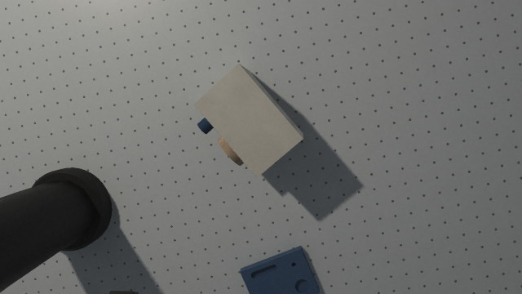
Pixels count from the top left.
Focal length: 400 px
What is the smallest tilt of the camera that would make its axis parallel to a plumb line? 8 degrees
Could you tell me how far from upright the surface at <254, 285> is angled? 90 degrees
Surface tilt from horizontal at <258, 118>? 0 degrees
